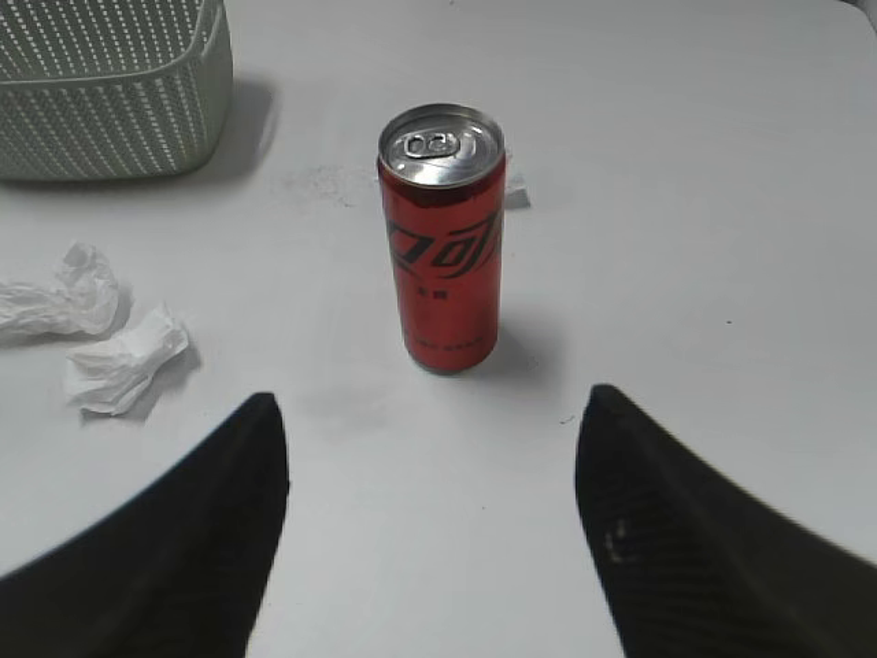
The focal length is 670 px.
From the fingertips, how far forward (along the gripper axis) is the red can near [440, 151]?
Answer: Around 182 millimetres
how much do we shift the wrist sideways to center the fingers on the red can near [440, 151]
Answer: Right: 6 millimetres
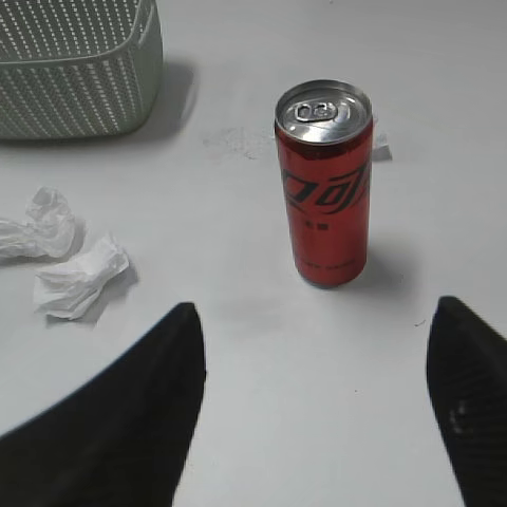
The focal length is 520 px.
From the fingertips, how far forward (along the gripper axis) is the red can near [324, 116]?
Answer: Around 183 millimetres
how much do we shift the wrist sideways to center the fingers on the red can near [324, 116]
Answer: Right: 7 millimetres
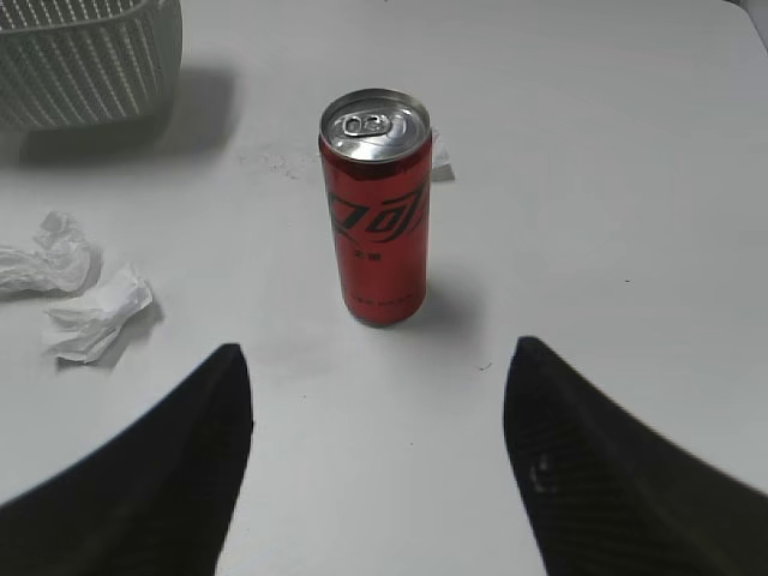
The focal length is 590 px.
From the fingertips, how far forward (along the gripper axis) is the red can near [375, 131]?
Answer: Around 183 millimetres
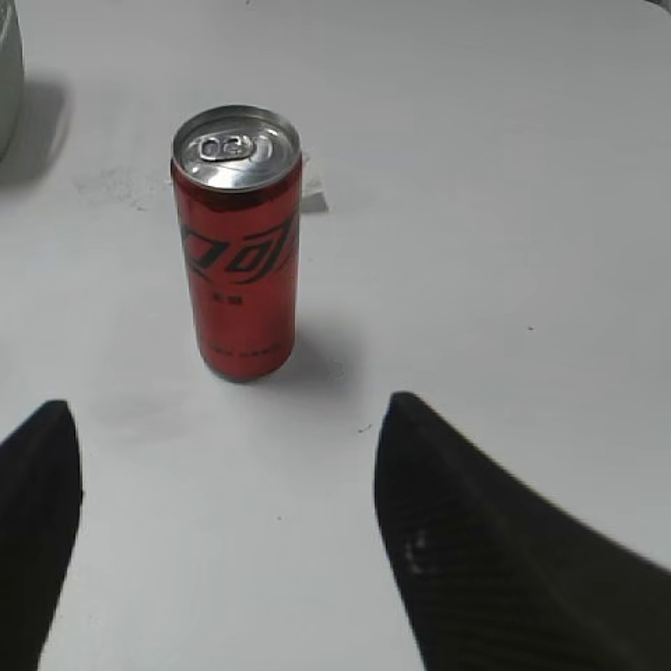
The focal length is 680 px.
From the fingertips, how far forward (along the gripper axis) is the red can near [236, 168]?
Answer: Around 175 millimetres
